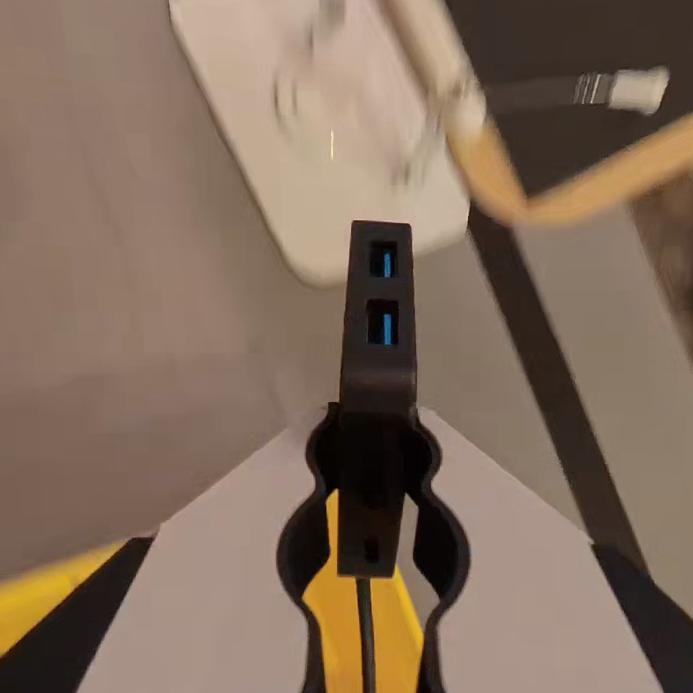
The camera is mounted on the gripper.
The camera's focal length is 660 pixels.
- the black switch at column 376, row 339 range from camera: 12.6cm.
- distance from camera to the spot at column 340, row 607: 39.1cm.
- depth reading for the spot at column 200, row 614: 7.8cm.
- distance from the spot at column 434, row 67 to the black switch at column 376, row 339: 25.6cm.
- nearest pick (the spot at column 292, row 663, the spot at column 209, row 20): The spot at column 292, row 663.
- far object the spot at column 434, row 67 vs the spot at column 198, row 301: The spot at column 198, row 301.
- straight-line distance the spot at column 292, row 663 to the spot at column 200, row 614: 1.4cm.
